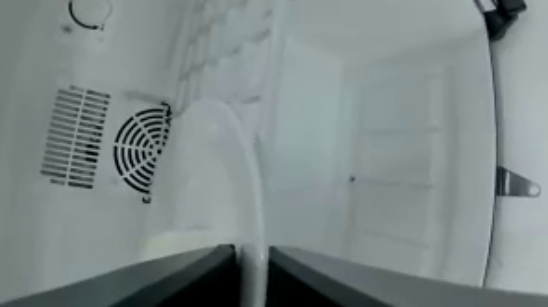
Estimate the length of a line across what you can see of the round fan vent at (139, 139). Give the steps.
Physical size ≈ 6.8 cm
Edge pixels: (127, 183), (149, 108)
Size in the image = √((149 - 127)² + (183 - 108)²) = 78 px
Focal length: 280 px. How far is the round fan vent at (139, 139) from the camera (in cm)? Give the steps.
Distance = focal length × physical size / size in the image = 280 × 6.8 / 78 = 24.4 cm
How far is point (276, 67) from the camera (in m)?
0.125
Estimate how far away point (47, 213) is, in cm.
18.9
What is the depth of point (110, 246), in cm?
21.1
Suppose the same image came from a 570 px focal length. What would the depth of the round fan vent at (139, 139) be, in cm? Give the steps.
Distance = focal length × physical size / size in the image = 570 × 6.8 / 78 = 49.7 cm
